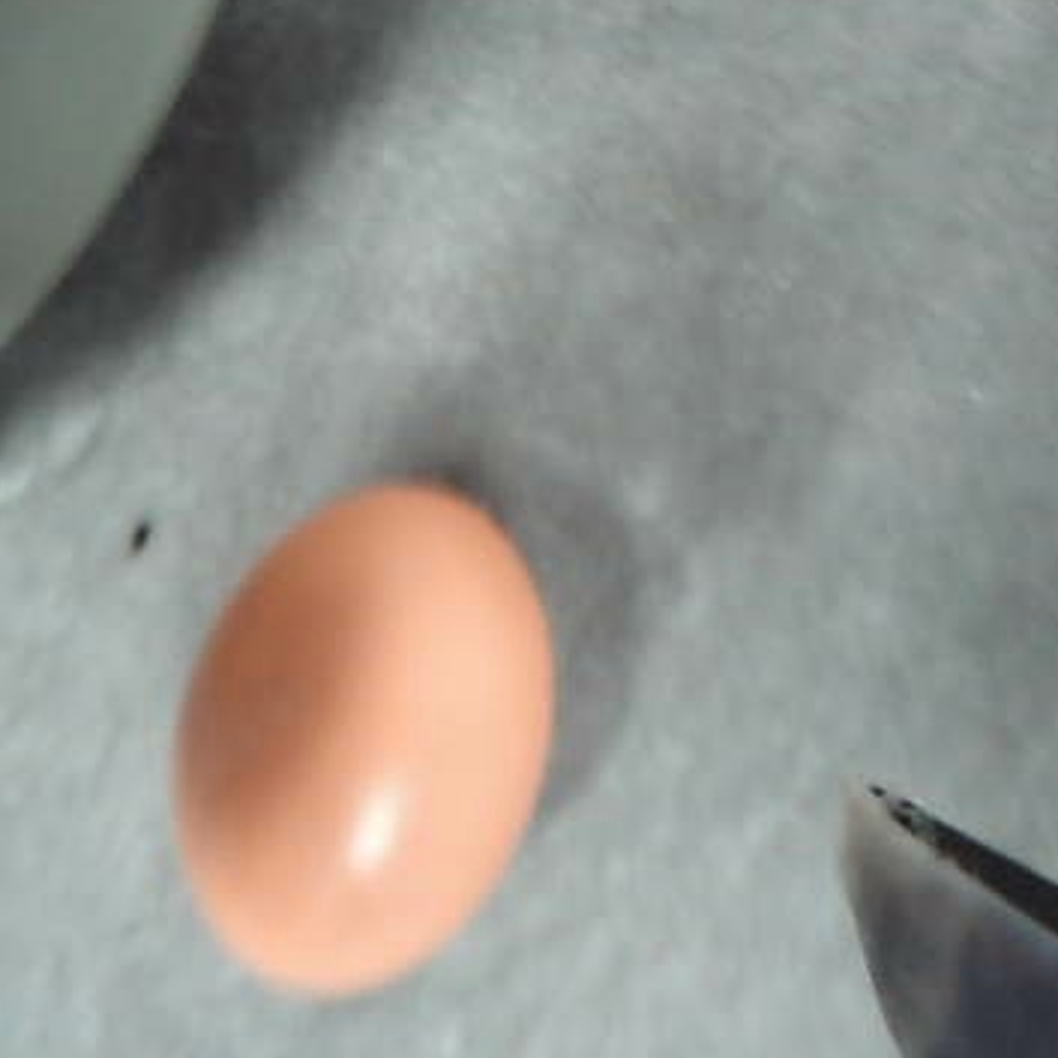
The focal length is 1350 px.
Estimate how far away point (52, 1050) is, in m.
0.185
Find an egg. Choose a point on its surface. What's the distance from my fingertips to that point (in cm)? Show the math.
Where the fingertips would meet: at (406, 814), depth: about 13.4 cm
Egg: at (370, 735), depth: about 14.6 cm
Forward = object depth - fingertip depth = 14.6 - 13.4 = 1.2 cm
Right of the fingertips: about -0.4 cm
Down from the fingertips: about -0.6 cm
Distance = sqrt(forward^2 + right^2 + down^2) = sqrt(1.2^2 + (-0.4)^2 + (-0.6)^2) = 1.4 cm
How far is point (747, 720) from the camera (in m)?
0.175
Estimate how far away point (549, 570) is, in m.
0.179
